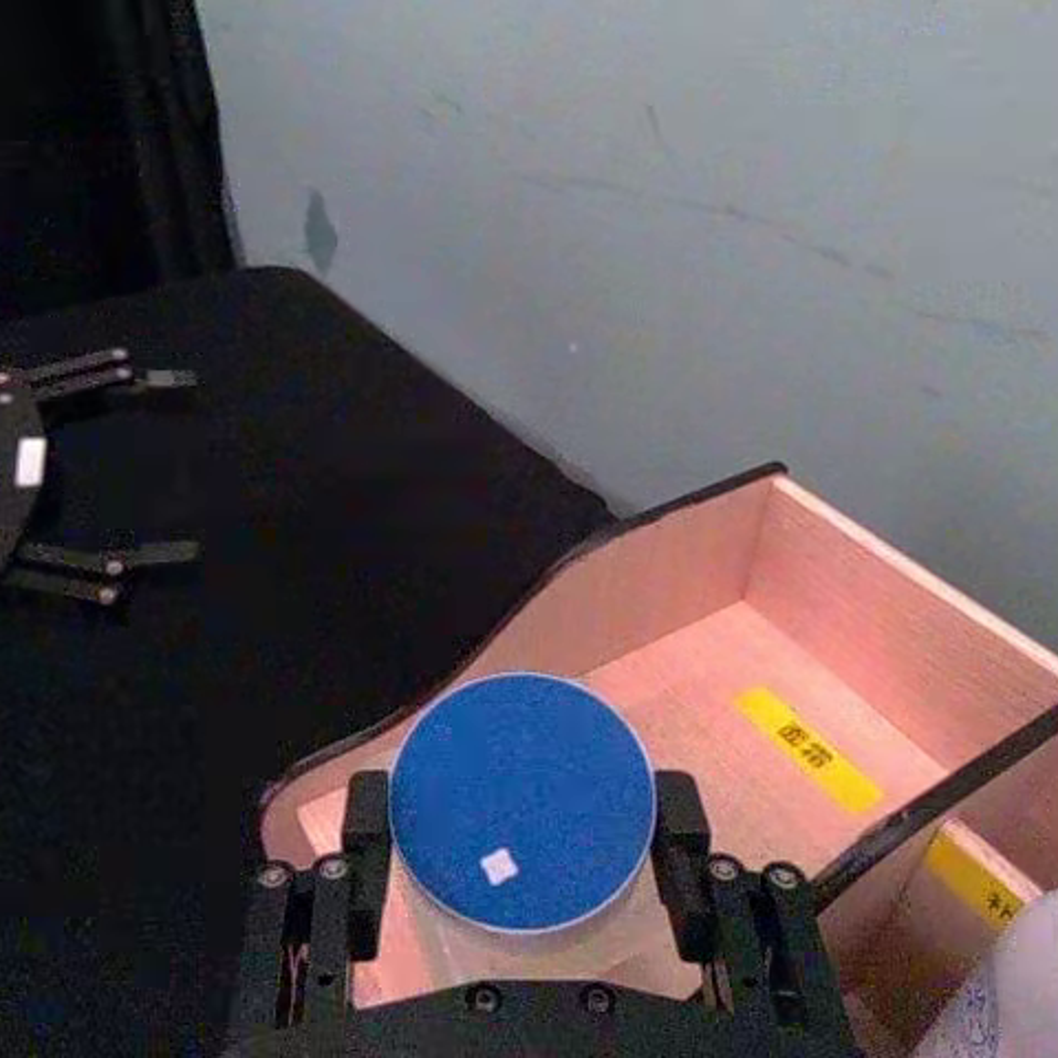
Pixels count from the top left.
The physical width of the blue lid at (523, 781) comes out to 4.6 cm.
